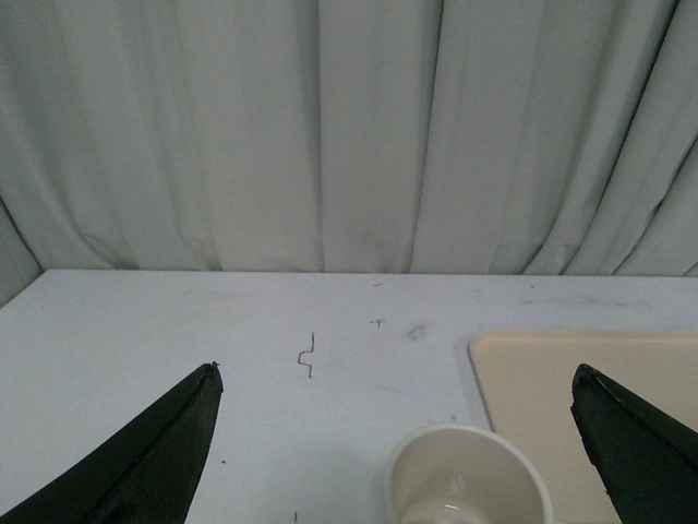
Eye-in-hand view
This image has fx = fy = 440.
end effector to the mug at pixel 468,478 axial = 11.4 cm
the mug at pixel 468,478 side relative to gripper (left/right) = Right
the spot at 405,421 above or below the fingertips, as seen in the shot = Below
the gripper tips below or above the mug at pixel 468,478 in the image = Above
